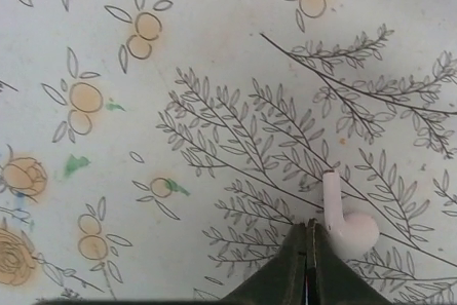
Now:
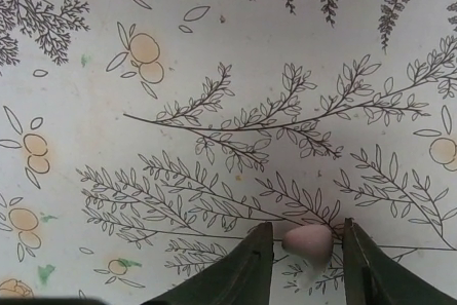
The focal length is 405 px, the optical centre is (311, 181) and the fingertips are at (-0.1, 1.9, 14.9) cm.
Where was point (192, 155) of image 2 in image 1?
[308, 101]
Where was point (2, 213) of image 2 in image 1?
[66, 82]
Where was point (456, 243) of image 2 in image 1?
out of view
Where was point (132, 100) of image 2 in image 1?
[278, 23]
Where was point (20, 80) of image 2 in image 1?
out of view
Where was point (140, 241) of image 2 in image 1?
[202, 169]
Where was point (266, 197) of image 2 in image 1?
[360, 171]
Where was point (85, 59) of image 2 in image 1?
out of view
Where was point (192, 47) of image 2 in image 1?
out of view
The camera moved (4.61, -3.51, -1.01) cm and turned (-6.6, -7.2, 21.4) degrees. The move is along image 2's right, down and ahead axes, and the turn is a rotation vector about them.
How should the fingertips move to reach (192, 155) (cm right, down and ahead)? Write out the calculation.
Same point in image 1: (308, 101)
Lens distortion: small
Corrected for the turn = (308, 101) rotated by (6.6, 7.2, -21.4) degrees = (320, 49)
Parallax in x = 320 - 192 = 128 px
Pixels from centre = 320 - 311 = 9 px
Depth = (focal length · move right - pixels from centre · move ahead) / parallax = (405 · 4.61 - 9 · (-1.01)) / 128 = (1867.05 - (-9.09)) / 128 = 1876.14 / 128 = 14.7 cm
Right of the camera = (x - centre x) · depth / focal length = (192 - 311) · 14.7 / 405 = -4.3 cm
Down from the camera = (y - centre y) · depth / focal length = (155 - 181) · 14.7 / 405 = -0.9 cm
From the fingertips = (right, down, depth) - fingertips = (-4.3, -0.9, 14.7) - (-0.1, 1.9, 14.9) = (-4.2, -2.8, -0.2) cm
Between the fingers? no
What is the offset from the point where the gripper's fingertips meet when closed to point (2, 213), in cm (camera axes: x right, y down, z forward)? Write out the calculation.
Same point in image 1: (66, 82)
Lens distortion: small
Corrected for the turn = (66, 82) rotated by (6.6, 7.2, -21.4) degrees = (100, 125)
Parallax in x = 100 - 2 = 98 px
Pixels from centre = 100 - 311 = -211 px
Depth = (focal length · move right - pixels from centre · move ahead) / parallax = (405 · 4.61 - (-211) · (-1.01)) / 98 = (1867.05 - 213.11) / 98 = 1653.94 / 98 = 16.9 cm
Right of the camera ≈ -13.1 cm
Down from the camera ≈ 1.4 cm
From the fingertips = (right, down, depth) - fingertips = (-13.1, 1.4, 16.9) - (-0.1, 1.9, 14.9) = (-13.0, -0.5, 2.0) cm
Between the fingers? no
